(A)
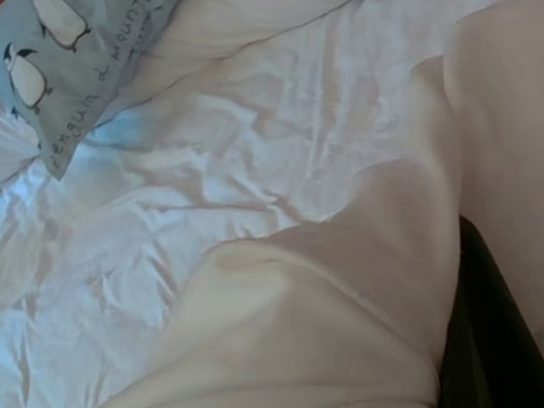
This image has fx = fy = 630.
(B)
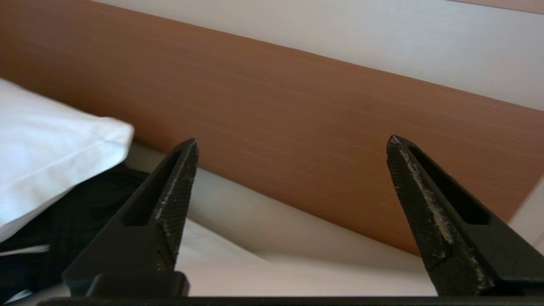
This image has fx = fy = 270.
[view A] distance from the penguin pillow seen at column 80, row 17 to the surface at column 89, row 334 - 21 inches
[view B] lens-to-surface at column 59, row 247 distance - 18 inches
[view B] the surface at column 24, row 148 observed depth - 16 inches
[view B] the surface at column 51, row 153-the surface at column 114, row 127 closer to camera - the surface at column 51, row 153
